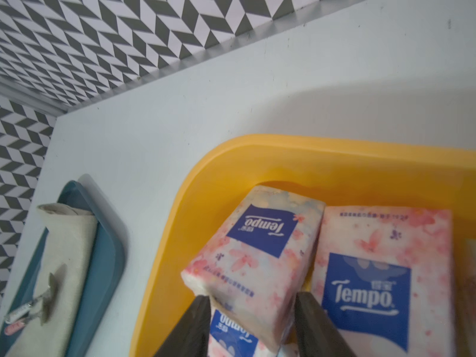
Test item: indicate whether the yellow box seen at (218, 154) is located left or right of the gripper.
left
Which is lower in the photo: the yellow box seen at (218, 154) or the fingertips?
the fingertips
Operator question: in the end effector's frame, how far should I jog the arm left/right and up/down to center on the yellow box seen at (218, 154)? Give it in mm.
left: 13 millimeters, up: 55 millimeters
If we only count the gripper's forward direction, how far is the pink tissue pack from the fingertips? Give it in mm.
9 millimeters
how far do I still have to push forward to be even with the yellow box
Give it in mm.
35 millimeters
